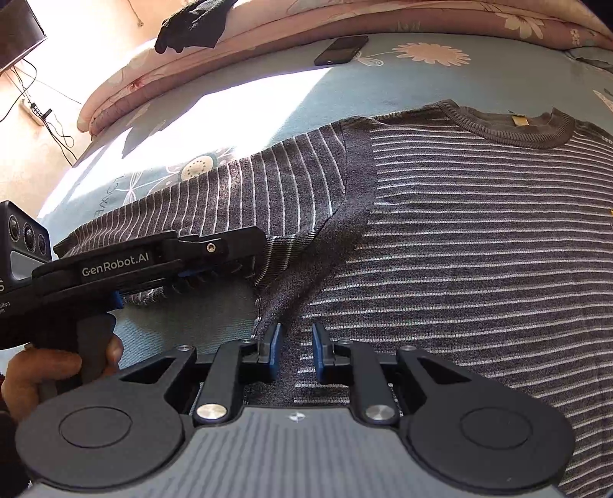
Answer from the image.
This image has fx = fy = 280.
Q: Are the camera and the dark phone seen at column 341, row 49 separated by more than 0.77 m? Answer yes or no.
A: No.
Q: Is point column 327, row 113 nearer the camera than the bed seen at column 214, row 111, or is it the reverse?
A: Between point column 327, row 113 and the bed seen at column 214, row 111, the lens is nearest to point column 327, row 113.
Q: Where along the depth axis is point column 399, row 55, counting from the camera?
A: The camera is separated from point column 399, row 55 by 0.400 m.
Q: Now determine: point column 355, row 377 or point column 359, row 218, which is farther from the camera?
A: Of point column 355, row 377 and point column 359, row 218, the one farther from the camera is point column 359, row 218.
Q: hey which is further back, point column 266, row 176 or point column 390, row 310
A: Comparing how far point column 266, row 176 and point column 390, row 310 are from the camera, the farther is point column 266, row 176.
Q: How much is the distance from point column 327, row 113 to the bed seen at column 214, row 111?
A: The distance from point column 327, row 113 to the bed seen at column 214, row 111 is 0.237 m.
